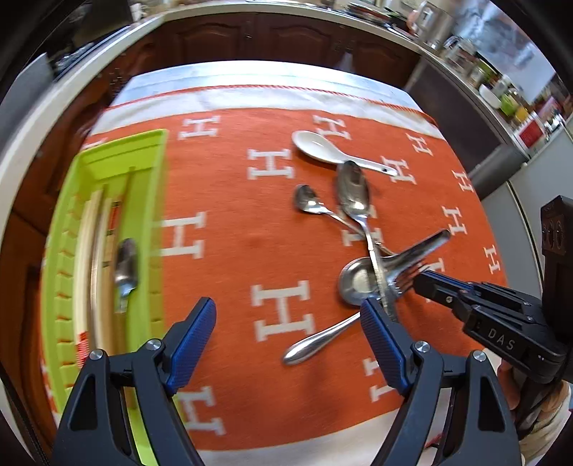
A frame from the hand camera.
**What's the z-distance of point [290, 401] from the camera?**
144mm

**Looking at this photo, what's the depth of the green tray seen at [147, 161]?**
191mm

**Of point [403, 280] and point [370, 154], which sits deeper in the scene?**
point [370, 154]

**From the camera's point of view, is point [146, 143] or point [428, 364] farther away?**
point [146, 143]

